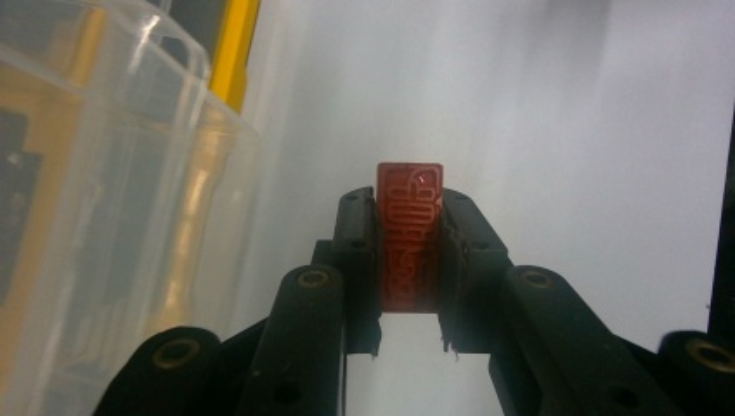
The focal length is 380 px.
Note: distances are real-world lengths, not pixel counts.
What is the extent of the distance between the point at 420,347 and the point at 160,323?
16.5 cm

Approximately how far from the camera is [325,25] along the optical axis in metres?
0.274

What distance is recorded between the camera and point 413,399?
9.52 inches

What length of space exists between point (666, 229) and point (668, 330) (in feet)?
0.202

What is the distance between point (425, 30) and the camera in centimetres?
26.5

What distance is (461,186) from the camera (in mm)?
251

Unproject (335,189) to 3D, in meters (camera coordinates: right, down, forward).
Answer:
(-0.022, -0.013, 0.261)

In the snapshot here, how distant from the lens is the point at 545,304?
0.061 m

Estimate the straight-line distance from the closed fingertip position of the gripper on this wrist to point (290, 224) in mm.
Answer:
161

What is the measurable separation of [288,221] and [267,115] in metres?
0.078

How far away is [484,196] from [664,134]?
12.1 centimetres

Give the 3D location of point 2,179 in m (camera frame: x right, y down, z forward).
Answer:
(-0.141, -0.011, 0.145)

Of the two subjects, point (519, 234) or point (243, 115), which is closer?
point (519, 234)

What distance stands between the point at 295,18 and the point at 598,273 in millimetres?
273

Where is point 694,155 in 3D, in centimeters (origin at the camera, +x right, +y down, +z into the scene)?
(20.6, -3.4, 23.6)

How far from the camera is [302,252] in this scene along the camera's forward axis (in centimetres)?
25.9

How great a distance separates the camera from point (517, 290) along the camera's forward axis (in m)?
0.065

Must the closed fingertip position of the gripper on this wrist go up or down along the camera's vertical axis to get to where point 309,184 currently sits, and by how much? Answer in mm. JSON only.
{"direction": "up", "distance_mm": 24}

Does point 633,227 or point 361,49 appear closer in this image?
point 633,227

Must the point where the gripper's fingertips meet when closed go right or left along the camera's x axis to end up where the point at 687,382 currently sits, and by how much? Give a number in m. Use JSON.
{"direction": "right", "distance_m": 0.035}

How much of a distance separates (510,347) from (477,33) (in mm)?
251

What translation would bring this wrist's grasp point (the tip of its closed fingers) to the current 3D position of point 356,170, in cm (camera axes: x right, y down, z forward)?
(-1.8, -3.3, 14.7)

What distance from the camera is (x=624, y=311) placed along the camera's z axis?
0.763ft

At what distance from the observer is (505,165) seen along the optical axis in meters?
0.249
